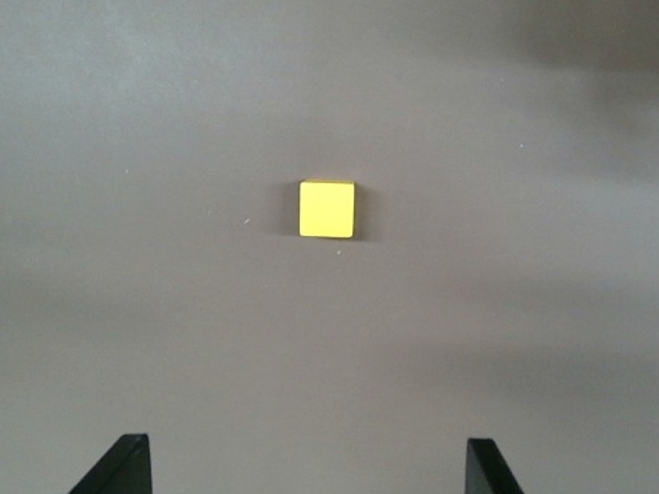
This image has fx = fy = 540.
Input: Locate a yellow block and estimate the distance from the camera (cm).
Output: 328,208, 49.8 cm
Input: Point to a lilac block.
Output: No lilac block visible.
